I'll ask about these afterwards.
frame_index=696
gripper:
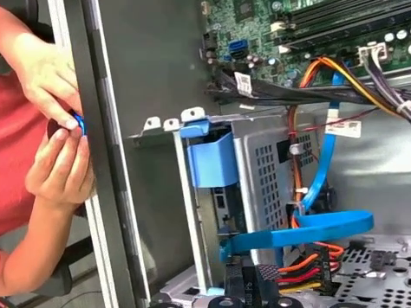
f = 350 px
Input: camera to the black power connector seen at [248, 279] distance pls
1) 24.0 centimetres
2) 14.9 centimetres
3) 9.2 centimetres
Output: 2)
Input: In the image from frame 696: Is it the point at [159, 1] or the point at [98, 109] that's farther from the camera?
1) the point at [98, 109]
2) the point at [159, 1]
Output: 2)
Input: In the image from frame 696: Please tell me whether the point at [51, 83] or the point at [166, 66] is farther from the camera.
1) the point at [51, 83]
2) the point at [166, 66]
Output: 1)
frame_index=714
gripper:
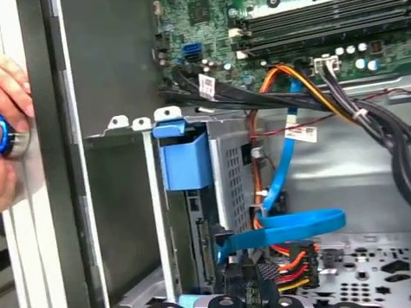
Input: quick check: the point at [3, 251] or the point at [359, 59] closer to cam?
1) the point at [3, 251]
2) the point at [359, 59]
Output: 2)
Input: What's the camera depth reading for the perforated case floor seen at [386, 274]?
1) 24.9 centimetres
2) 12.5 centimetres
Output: 1)
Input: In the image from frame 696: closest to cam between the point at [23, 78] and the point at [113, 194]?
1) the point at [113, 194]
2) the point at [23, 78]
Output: 1)
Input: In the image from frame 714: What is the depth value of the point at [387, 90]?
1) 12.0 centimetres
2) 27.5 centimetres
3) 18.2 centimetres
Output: 2)
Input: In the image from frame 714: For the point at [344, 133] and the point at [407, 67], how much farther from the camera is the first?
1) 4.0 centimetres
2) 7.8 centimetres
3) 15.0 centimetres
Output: 1)
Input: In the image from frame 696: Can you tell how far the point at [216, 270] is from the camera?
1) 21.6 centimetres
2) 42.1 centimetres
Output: 1)
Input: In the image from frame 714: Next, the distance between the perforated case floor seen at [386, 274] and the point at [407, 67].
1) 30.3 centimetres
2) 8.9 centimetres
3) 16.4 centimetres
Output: 3)
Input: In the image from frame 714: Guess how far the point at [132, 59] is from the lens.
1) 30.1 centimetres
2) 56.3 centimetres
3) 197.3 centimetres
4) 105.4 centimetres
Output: 1)
